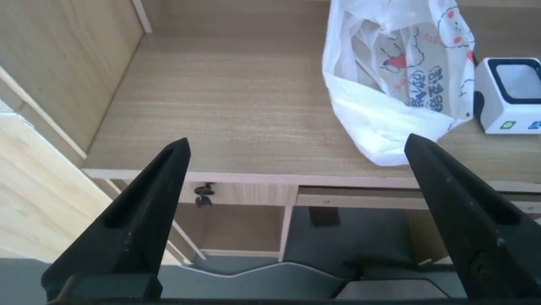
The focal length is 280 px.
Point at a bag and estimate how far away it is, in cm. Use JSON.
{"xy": [397, 76], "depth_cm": 50.6}
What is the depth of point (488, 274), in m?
0.079
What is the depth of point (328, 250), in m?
1.031
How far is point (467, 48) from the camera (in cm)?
41.8
